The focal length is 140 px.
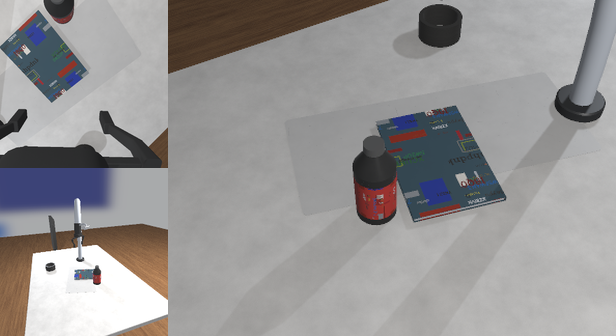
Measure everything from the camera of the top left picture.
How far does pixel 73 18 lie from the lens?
397 millimetres

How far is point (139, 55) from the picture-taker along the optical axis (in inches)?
17.46

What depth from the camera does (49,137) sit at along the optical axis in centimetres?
49.8

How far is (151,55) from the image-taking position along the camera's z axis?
0.448 metres

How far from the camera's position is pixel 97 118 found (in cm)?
49.3

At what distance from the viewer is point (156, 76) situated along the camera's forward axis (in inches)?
18.40

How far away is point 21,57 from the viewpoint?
40.4cm

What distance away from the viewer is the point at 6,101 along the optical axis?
447 mm

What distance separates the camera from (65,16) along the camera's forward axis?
1.006 ft
